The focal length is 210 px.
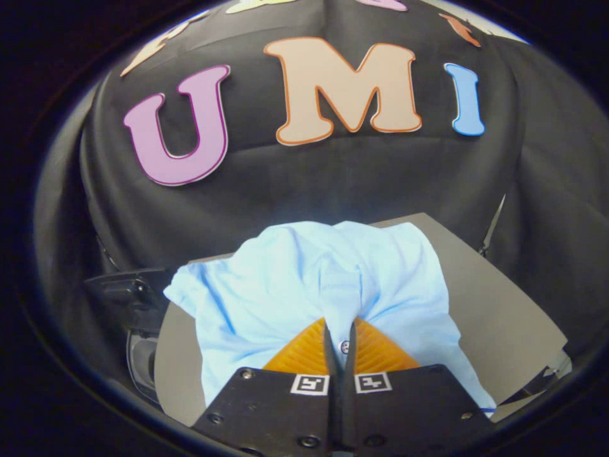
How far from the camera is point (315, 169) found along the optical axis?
17.10 inches

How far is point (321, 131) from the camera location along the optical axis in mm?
382

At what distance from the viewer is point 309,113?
354mm

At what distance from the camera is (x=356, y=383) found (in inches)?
2.21

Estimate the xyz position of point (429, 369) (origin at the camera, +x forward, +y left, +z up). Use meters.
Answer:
(0.054, -0.048, -0.067)

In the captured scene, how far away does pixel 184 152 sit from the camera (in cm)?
38.3

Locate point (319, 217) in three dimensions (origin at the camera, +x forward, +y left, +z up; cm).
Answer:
(49.9, -3.5, 3.1)

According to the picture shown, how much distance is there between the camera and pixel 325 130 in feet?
1.25

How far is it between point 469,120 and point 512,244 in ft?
2.30

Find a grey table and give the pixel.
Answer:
(503, 304)

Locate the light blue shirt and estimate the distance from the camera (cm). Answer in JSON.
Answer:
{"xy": [287, 285], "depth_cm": 16.3}

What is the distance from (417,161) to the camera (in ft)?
1.42

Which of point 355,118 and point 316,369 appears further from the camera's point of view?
point 355,118

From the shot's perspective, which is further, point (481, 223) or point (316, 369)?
point (481, 223)

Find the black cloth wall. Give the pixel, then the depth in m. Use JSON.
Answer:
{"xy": [338, 184], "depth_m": 0.455}

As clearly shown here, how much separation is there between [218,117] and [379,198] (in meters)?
0.43

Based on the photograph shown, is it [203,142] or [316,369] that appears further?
[203,142]

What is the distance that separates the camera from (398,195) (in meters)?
0.48

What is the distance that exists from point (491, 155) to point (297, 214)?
633mm

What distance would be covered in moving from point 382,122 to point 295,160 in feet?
0.69
